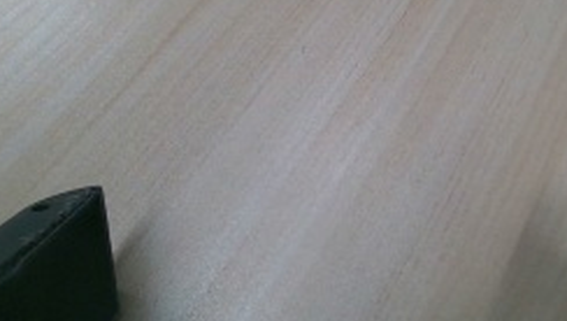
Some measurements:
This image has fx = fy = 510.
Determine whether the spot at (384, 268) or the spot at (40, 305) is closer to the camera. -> The spot at (40, 305).
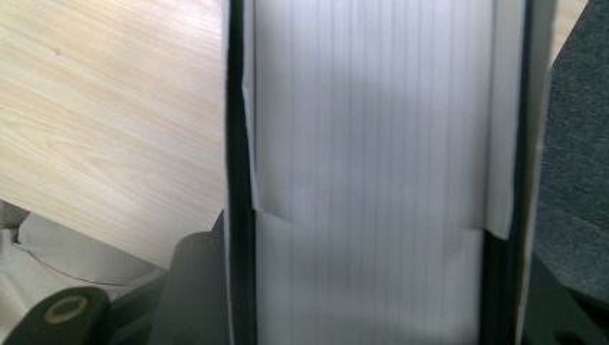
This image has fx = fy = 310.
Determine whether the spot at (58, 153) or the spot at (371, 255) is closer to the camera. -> The spot at (371, 255).
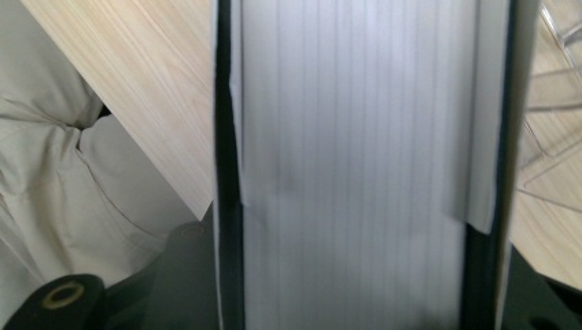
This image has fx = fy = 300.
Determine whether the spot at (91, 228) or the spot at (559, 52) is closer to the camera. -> The spot at (559, 52).
